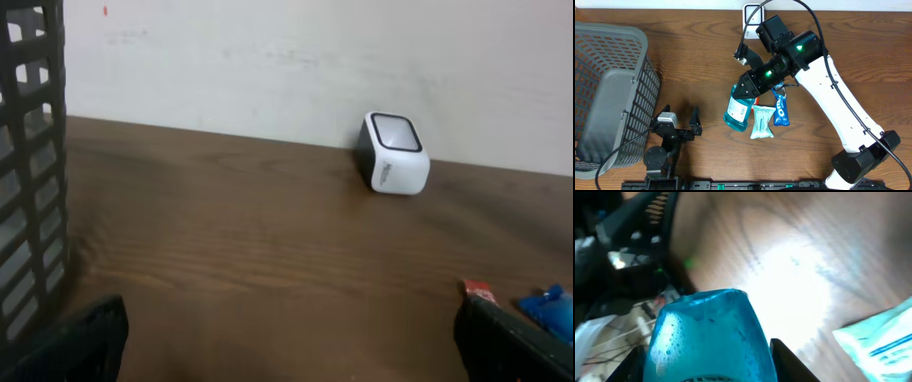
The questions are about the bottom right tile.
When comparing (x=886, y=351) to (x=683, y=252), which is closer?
(x=886, y=351)

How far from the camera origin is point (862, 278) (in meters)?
0.324

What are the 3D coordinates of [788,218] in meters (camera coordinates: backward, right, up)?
(-0.352, 0.054, 0.085)

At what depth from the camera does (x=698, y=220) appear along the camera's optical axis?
0.426 m

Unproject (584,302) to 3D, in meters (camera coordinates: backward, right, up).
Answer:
(-0.311, -0.192, -0.020)

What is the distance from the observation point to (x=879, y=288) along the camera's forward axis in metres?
0.318

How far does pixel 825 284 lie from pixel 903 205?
112mm

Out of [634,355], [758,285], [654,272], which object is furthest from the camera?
[654,272]

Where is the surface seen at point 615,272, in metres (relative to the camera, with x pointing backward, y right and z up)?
(-0.360, -0.176, 0.019)

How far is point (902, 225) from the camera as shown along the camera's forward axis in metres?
0.296

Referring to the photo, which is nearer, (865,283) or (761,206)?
(865,283)

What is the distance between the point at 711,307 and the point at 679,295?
15.26 inches

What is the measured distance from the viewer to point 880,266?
0.313 m

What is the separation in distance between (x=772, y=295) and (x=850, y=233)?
0.124m

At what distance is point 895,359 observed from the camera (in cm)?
28.7

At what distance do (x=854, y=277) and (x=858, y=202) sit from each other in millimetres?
81

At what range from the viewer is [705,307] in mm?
95

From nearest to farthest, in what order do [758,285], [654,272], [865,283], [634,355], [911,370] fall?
[634,355] < [911,370] < [865,283] < [758,285] < [654,272]

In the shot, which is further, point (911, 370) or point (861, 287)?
point (861, 287)

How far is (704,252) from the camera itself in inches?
17.02

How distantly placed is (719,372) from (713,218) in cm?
35.7

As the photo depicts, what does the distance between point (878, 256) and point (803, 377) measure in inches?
10.75

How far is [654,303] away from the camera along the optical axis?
0.442 metres
